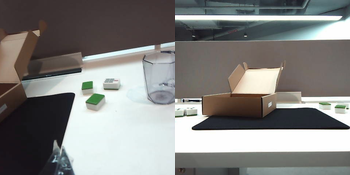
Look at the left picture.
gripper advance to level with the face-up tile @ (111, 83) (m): 0.346
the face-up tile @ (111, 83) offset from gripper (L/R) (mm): right: 105
